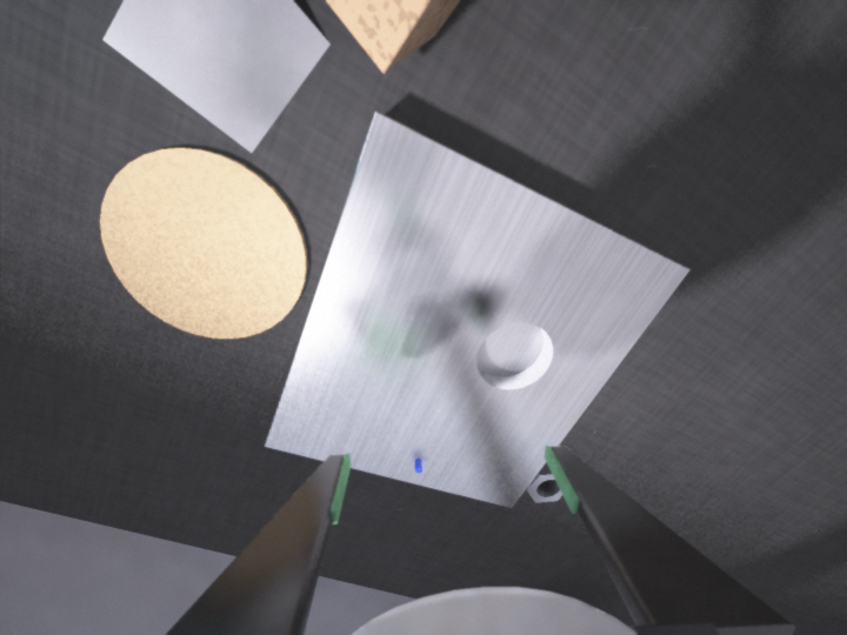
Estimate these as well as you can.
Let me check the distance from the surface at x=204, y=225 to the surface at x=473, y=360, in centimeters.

13.8

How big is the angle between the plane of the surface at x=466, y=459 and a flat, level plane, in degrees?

0

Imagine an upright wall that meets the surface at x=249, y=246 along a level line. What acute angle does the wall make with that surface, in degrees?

90

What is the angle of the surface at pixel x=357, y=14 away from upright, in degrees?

44

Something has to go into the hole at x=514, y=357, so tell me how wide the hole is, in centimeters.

3.8

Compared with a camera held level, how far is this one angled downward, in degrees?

66

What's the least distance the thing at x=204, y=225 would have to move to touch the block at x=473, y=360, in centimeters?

0.8

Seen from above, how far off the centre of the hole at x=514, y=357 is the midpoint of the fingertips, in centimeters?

4.1

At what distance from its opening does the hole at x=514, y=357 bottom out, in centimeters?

1.2

